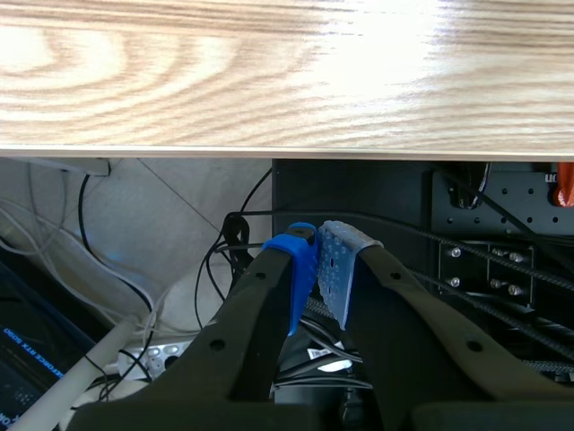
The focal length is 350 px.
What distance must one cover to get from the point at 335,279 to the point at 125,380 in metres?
0.865

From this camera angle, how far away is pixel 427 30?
114 mm

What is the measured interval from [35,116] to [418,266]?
0.352 metres

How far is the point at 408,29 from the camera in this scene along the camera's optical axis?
0.114 metres

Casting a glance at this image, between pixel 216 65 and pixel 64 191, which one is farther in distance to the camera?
pixel 64 191

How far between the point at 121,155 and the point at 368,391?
32.4cm

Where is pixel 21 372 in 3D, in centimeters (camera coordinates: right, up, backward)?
(-45.9, -25.6, -59.9)

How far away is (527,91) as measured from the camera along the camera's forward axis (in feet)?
0.396

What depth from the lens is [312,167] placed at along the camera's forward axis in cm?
35.1

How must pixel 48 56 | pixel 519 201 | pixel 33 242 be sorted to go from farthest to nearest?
1. pixel 33 242
2. pixel 519 201
3. pixel 48 56

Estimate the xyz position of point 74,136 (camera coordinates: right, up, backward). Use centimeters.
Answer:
(-6.3, 2.5, -10.3)

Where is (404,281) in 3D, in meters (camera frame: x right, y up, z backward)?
(0.027, -0.014, -0.083)

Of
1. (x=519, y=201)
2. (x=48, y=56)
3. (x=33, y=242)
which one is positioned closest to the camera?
(x=48, y=56)

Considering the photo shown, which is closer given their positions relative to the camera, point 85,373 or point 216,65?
point 216,65

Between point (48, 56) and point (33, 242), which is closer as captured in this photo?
point (48, 56)

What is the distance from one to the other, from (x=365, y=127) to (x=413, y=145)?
1.7 cm

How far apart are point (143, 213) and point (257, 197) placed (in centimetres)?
26.5

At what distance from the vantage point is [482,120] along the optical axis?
119 mm

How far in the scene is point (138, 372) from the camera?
80.2 cm

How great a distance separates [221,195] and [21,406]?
1.745ft

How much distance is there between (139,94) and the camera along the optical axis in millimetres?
105

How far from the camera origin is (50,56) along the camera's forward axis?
0.101 metres

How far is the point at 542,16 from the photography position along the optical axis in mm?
119
